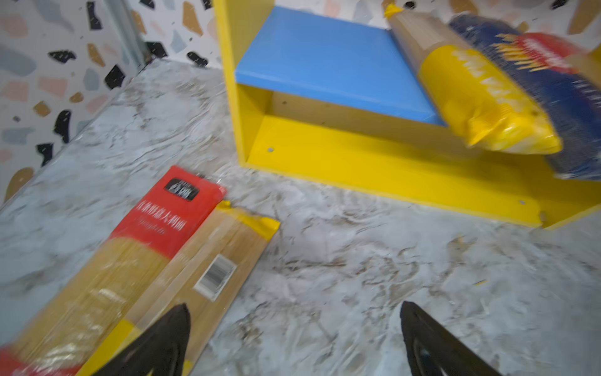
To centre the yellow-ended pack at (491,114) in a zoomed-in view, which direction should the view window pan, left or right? right
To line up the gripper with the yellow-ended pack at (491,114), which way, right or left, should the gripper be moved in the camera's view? right
